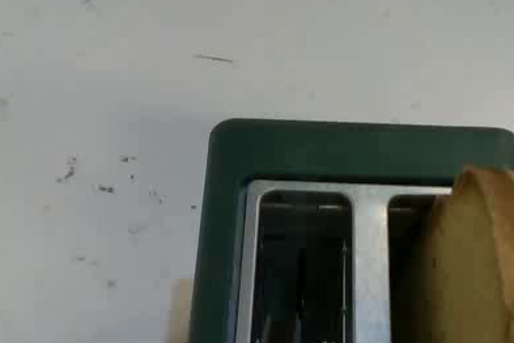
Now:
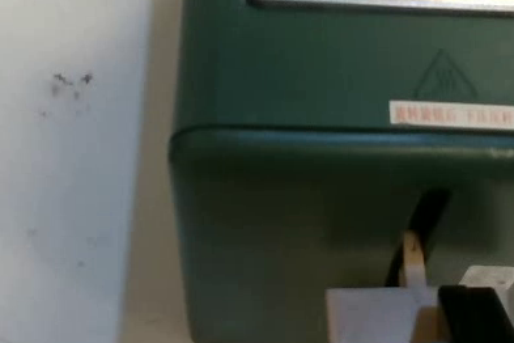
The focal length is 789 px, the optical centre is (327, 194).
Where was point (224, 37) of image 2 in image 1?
out of view
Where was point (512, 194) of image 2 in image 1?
out of view
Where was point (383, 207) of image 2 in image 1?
out of view
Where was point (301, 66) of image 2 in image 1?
out of view
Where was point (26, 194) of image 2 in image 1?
out of view
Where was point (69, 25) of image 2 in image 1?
out of view
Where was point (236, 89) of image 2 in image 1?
out of view
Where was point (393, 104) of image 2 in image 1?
out of view
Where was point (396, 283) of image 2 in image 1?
out of view
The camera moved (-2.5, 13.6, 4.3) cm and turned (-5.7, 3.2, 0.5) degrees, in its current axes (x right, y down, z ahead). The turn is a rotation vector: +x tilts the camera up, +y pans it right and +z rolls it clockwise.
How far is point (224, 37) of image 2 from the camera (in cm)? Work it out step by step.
In image 1: out of view, so can't triangulate
Estimated depth ~ 18.4 cm
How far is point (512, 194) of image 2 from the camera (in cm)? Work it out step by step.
In image 1: out of view, so can't triangulate
Estimated depth ~ 18.7 cm
